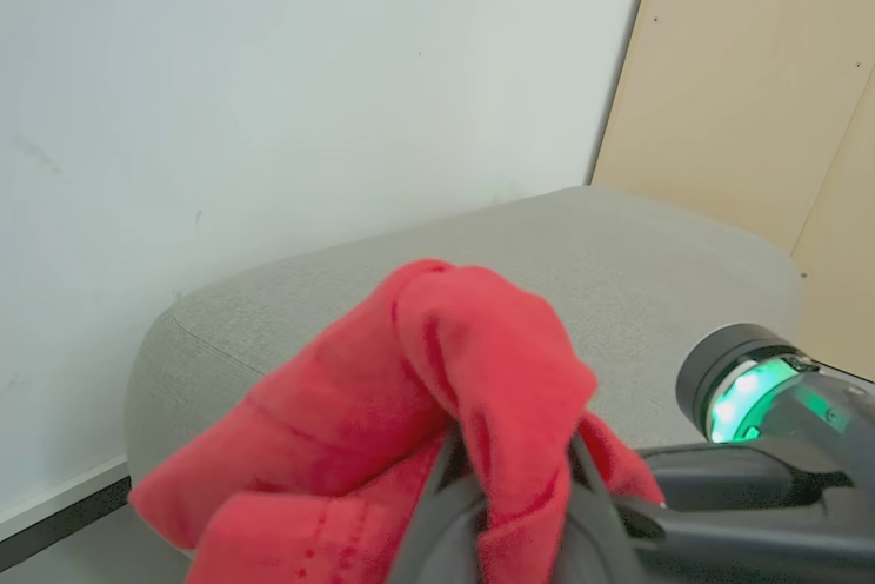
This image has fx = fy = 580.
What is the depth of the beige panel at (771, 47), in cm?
134.7
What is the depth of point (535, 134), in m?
1.343
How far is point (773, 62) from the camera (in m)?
1.334
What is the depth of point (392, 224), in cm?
100.3
